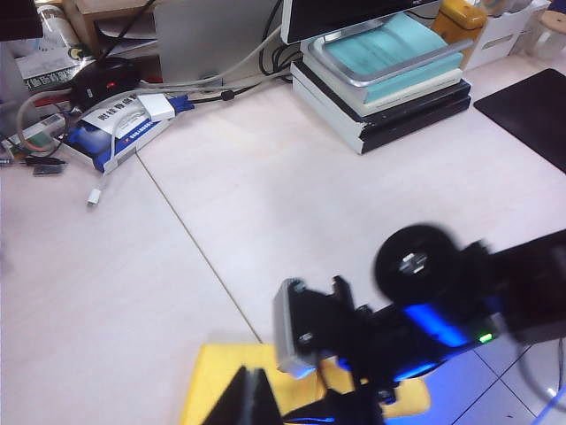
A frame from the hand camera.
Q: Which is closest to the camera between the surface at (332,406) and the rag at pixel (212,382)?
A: The surface at (332,406)
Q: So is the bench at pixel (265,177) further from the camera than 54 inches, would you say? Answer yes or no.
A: No
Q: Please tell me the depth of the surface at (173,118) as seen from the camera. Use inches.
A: 26.2 inches
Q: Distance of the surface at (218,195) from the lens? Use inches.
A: 23.6 inches
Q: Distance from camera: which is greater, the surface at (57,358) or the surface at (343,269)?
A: The surface at (343,269)
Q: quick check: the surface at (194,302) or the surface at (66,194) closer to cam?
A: The surface at (194,302)
